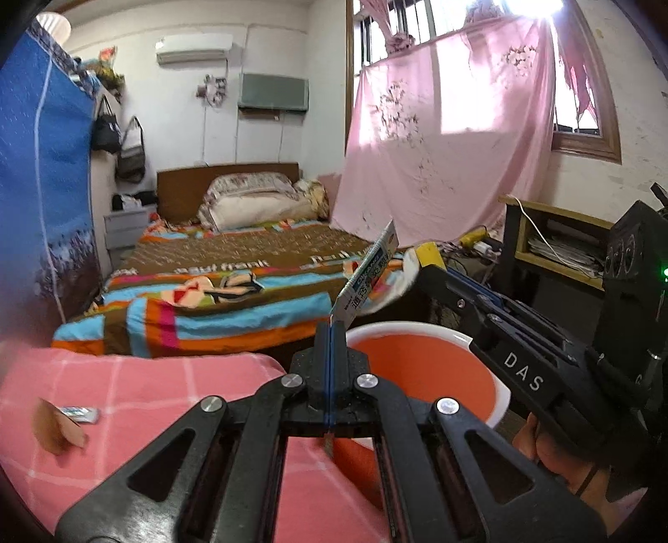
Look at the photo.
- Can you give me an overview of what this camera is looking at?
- It shows a bedroom with a bed along the far wall, a bright window with pink fabric hanging over it, and an air conditioner high on the white wall. In the foreground, black gripper jaws hold a thin, flat item, with a pink checked surface and a round orange and white container close by. Another black device marked DAS is on the right, with a hand near it.
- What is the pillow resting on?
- The pillow is on the bed, near the headboard.
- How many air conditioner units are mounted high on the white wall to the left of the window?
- There is one white air conditioner unit.
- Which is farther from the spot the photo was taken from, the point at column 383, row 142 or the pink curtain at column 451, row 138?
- the point at column 383, row 142
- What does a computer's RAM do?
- It temporarily holds data in use.
